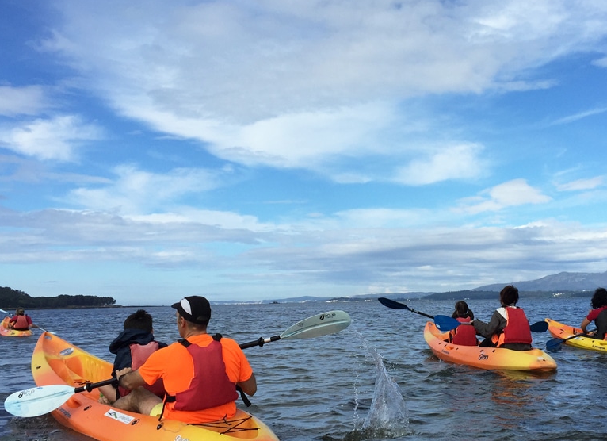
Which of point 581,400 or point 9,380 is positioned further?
point 9,380

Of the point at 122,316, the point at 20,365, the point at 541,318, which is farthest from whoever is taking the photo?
the point at 122,316

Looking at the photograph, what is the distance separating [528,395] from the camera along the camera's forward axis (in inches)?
366

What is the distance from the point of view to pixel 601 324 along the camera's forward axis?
14763 mm

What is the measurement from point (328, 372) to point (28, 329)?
1887cm

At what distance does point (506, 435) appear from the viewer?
22.3ft

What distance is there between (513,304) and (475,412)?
4.21 meters

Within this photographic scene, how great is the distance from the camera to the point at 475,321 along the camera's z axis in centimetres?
1325

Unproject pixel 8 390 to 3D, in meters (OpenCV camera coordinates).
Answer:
(-5.80, 3.34, 11.44)

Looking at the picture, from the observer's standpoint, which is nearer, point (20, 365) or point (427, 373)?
point (427, 373)

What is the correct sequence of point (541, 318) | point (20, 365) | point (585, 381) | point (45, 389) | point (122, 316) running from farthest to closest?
point (122, 316) → point (541, 318) → point (20, 365) → point (585, 381) → point (45, 389)

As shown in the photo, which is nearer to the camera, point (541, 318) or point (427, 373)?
point (427, 373)

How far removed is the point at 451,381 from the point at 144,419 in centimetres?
667

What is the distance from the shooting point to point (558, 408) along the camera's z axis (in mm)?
8225

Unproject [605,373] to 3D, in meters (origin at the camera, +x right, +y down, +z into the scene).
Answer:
(6.26, 3.18, 11.33)

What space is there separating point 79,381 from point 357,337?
48.9ft

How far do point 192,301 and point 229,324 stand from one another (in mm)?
33325

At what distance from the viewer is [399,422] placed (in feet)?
25.2

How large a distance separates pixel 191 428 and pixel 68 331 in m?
30.7

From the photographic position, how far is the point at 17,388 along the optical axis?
1170cm

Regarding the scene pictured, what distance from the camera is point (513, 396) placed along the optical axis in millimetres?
9303

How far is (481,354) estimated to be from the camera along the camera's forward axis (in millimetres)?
12414

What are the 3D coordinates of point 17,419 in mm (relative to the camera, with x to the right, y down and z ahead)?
(-4385, 3053, 8949)
